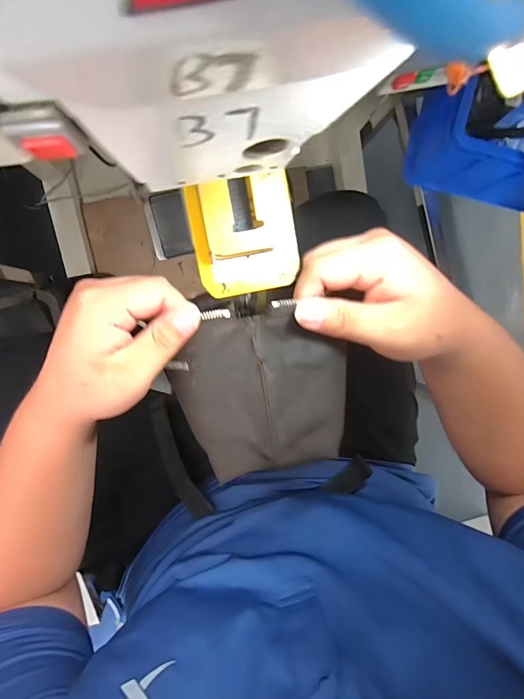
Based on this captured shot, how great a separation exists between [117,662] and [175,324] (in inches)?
9.14

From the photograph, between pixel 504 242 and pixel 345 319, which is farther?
pixel 504 242

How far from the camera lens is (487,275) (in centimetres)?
125.8

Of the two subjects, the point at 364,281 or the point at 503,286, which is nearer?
the point at 364,281

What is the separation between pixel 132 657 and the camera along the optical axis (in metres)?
0.230

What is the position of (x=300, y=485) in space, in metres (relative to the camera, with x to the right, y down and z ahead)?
(0.041, 0.150, 0.388)

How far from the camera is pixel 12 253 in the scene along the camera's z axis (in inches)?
41.81

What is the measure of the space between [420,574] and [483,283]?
1.260 m

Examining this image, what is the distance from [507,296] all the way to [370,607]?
1278 millimetres

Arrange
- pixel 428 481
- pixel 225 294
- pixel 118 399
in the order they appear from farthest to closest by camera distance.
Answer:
pixel 428 481, pixel 225 294, pixel 118 399

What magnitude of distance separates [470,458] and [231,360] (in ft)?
0.882

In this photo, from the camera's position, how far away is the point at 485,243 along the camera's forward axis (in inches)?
49.05

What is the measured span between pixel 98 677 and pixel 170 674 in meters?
0.051

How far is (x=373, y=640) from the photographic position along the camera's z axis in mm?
221

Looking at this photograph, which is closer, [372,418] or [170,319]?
[170,319]

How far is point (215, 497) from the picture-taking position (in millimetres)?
388

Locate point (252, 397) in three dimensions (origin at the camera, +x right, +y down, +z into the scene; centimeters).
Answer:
(-0.8, 3.3, 24.1)

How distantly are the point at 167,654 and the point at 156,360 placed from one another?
0.641 feet

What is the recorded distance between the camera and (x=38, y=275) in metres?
0.884

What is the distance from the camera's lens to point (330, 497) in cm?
33.6

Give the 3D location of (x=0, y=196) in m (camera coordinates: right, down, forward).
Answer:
(-0.740, -0.430, 0.986)

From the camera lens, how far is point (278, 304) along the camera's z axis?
0.782ft

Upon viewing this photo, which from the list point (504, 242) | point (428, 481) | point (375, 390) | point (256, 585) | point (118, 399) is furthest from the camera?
point (504, 242)
